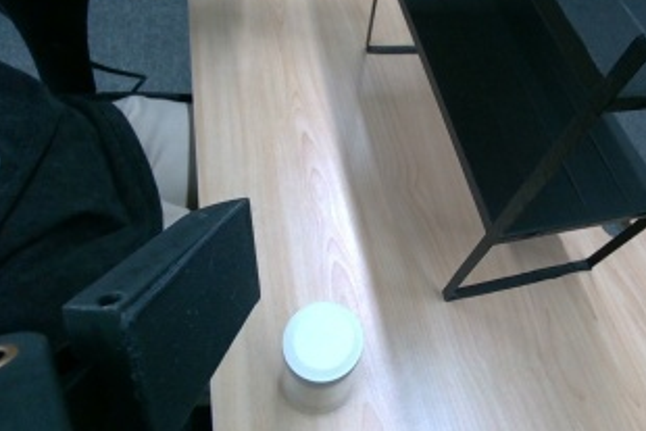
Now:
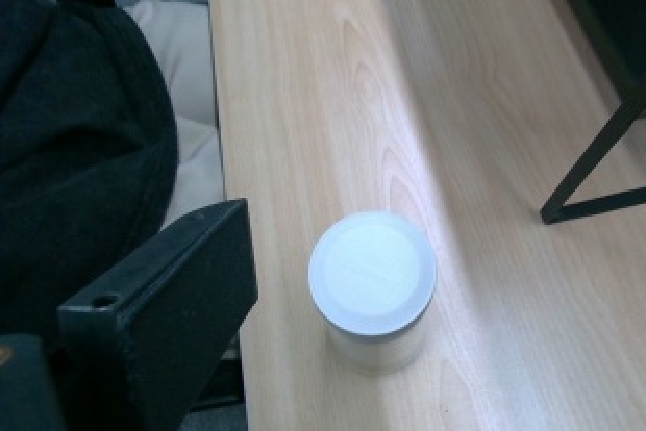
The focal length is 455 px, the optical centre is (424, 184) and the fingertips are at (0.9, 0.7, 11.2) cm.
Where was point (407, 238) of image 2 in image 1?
[343, 309]
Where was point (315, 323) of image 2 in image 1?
[270, 376]
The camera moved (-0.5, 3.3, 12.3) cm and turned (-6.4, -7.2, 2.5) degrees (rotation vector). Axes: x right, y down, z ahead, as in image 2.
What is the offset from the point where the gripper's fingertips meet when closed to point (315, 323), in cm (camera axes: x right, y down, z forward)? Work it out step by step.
In image 1: (270, 376)
Lens distortion: small
Without the rotation = (270, 376) rotated by (6.4, 7.2, -2.5) degrees = (343, 318)
Disparity in x = 343 − 315 = 28 px
Pixels from centre = 343 − 424 = -81 px
Depth = (focal length × move right − pixels from centre × move ahead) / disparity = (455 × (-0.5) − (-81) × 12.3) / 28 = (-227.5 − (-996.3)) / 28 = 768.8 / 28 = 27.5 cm
Right of the camera = (x − centre x) × depth / focal length = (315 − 424) × 27.5 / 455 = -6.6 cm
Down from the camera = (y − centre y) × depth / focal length = (323 − 184) × 27.5 / 455 = 8.4 cm
Offset = (right, down, depth) − fingertips = (-6.6, 8.4, 27.5) − (0.9, 0.7, 11.2) = (-7.5, 7.7, 16.3) cm
Would the fingertips close on that exact spot? no
